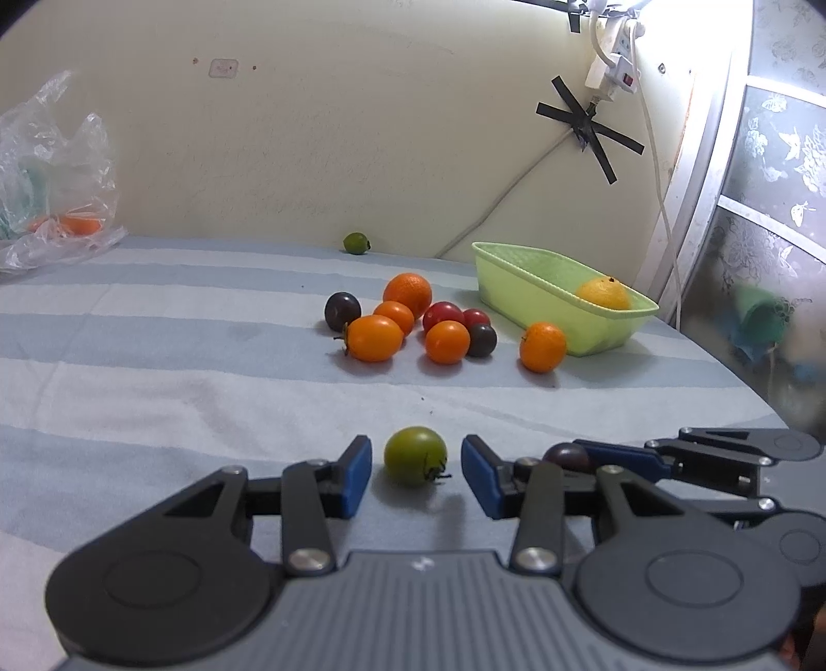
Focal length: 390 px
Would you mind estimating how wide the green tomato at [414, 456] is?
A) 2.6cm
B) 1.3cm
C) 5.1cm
A)
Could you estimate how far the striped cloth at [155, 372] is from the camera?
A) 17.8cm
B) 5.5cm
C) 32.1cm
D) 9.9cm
A)
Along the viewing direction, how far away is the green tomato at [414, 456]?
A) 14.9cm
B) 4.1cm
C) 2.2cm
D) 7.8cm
A)
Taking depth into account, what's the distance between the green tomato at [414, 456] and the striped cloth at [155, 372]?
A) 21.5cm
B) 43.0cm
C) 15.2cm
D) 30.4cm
C)
